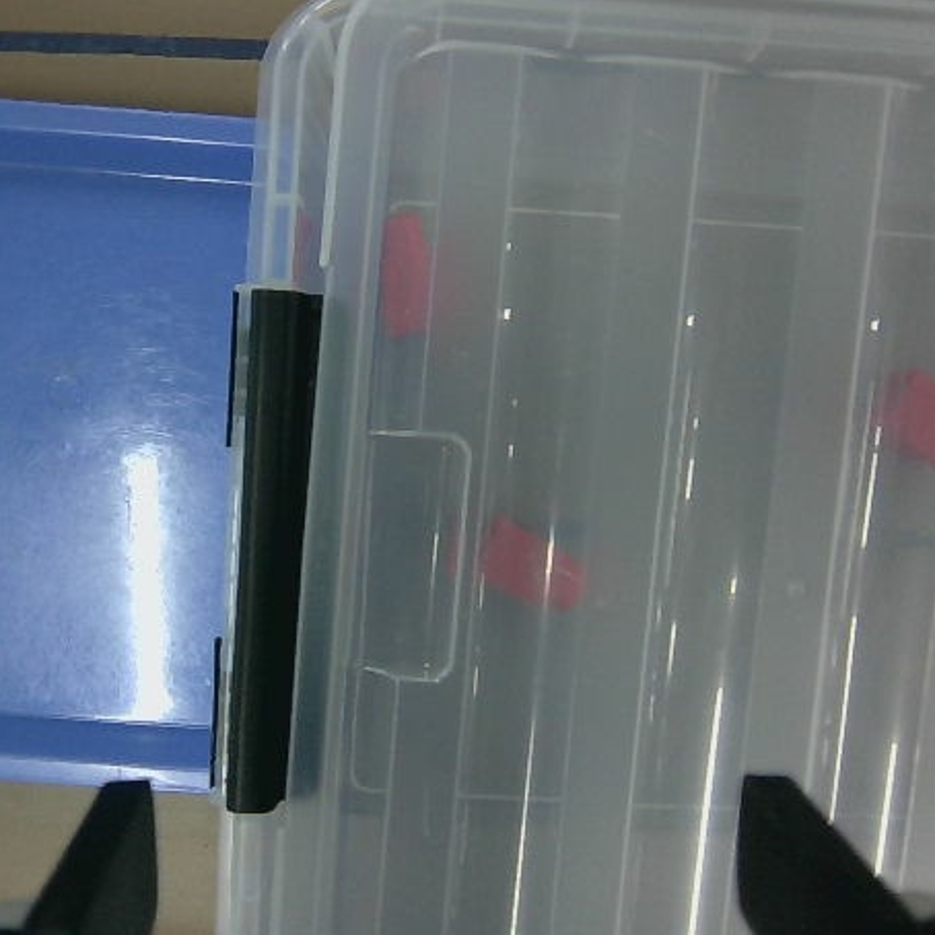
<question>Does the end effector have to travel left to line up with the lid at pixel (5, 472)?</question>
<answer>yep</answer>
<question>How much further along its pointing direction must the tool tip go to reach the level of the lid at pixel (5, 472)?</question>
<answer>About 33.3 cm, forward only.</answer>
